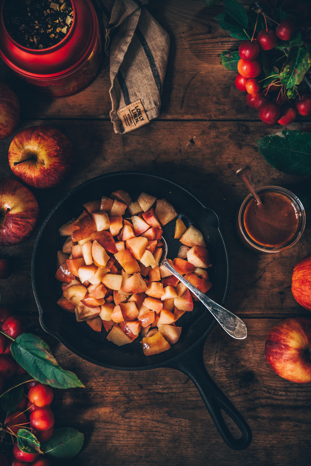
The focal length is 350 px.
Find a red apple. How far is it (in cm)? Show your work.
Pixel: (41, 156)
Opposite edges: (10, 147), (71, 166)
Apparent size = sqrt((71 - 10)^2 + (166 - 147)^2) = 64 px
Physical size ≈ 8.2 cm
Depth = focal length * physical size / apparent size = 350 * 8.2 / 64 = 44.8 cm
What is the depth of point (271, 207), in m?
0.455
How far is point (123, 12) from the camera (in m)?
0.454
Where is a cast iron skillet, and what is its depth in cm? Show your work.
Pixel: (189, 320)
Opposite edges: (74, 190), (242, 449)
Apparent size = sqrt((242 - 74)^2 + (449 - 190)^2) = 309 px
Physical size ≈ 40.8 cm
Depth = focal length * physical size / apparent size = 350 * 40.8 / 309 = 46.2 cm
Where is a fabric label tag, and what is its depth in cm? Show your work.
Pixel: (133, 116)
Opposite edges: (125, 130), (142, 103)
Apparent size = sqrt((142 - 125)^2 + (130 - 103)^2) = 32 px
Physical size ≈ 4.3 cm
Depth = focal length * physical size / apparent size = 350 * 4.3 / 32 = 47.0 cm
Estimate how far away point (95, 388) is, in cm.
48.8
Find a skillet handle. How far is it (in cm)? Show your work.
Pixel: (213, 396)
Opposite edges: (185, 352), (245, 448)
Apparent size = sqrt((245 - 185)^2 + (448 - 352)^2) = 113 px
Physical size ≈ 13.3 cm
Depth = focal length * physical size / apparent size = 350 * 13.3 / 113 = 41.2 cm
